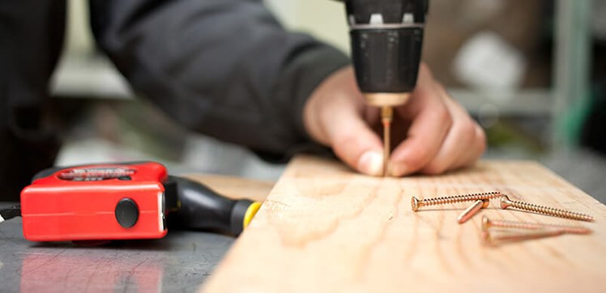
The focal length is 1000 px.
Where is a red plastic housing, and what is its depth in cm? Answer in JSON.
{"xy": [96, 202], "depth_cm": 48.1}
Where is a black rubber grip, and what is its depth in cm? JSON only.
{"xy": [206, 209], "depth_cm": 53.3}
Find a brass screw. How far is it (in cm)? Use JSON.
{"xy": [531, 226], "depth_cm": 45.8}
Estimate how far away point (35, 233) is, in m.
0.48
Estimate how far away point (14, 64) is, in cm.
72.4
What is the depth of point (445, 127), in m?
0.62
